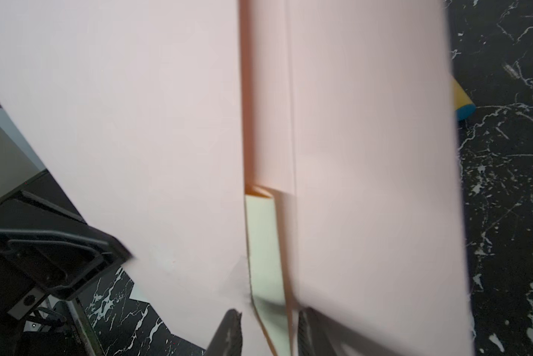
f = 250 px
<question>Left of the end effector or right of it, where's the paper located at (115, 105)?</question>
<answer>left</answer>
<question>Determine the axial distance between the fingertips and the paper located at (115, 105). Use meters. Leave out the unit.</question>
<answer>0.009</answer>
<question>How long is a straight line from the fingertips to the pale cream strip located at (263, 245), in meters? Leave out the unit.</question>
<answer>0.035</answer>
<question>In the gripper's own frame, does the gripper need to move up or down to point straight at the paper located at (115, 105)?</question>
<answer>up</answer>
